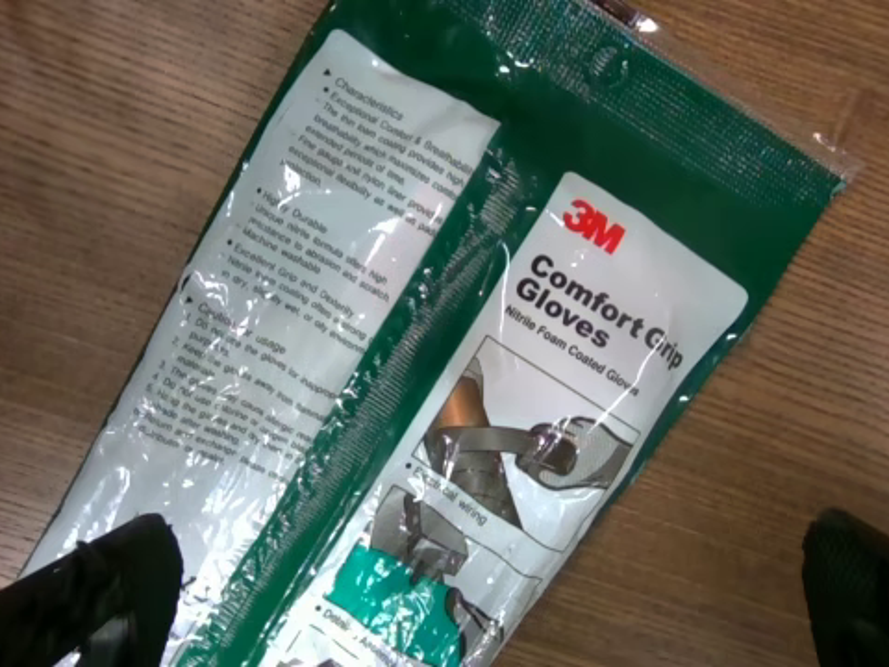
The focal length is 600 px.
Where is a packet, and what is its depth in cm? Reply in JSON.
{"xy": [510, 225], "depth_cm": 15.4}
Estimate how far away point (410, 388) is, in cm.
15.8
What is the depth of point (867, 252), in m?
0.170
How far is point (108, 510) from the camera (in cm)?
16.1
